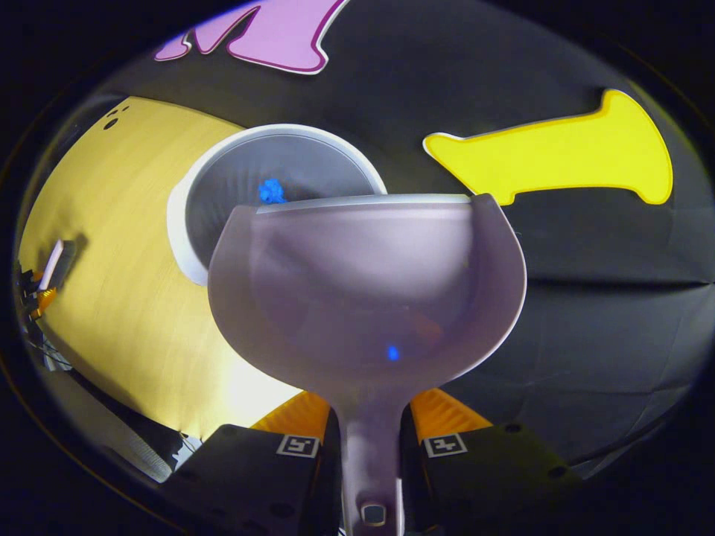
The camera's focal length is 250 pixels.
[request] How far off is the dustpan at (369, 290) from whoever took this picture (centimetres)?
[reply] About 17.5 centimetres
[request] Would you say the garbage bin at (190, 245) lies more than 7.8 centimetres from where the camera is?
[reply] Yes
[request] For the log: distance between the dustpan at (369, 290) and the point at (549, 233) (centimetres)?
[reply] About 29.0 centimetres
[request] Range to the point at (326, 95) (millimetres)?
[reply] About 222 millimetres
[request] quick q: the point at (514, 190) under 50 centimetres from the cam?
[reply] Yes
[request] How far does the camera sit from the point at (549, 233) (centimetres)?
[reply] About 25.8 centimetres
